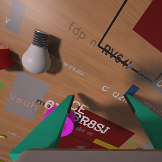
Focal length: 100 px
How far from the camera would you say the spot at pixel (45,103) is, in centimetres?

Around 17.7 centimetres.

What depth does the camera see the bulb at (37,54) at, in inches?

Around 4.5 inches.

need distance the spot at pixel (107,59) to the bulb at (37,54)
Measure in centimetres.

Around 9.1 centimetres.

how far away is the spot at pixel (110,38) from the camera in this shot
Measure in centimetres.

Around 12.6 centimetres.

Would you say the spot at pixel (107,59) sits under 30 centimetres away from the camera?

Yes.

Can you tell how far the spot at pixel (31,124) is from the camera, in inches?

Around 7.9 inches.

